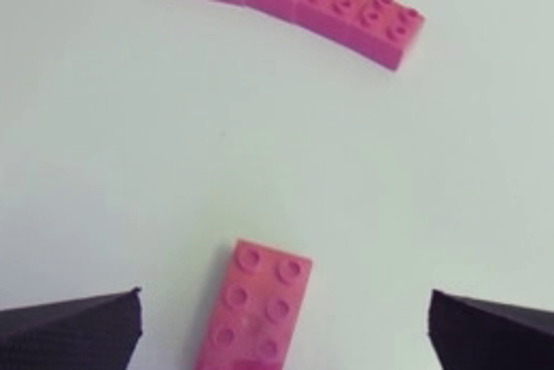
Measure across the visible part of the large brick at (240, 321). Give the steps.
Physical span ~ 3.2 cm
Edges: (209, 312), (292, 338)
Span in the image = sqrt((292 - 209)**2 + (338 - 312)**2) = 87 px
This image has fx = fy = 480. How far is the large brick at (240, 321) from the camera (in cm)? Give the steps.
Distance = focal length * physical span / span in the image = 480 * 3.2 / 87 = 17.7 cm
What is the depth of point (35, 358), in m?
0.066
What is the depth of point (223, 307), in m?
0.174
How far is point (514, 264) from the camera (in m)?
0.211
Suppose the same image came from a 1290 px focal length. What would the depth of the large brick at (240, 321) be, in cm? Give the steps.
Distance = focal length * physical span / span in the image = 1290 * 3.2 / 87 = 47.4 cm
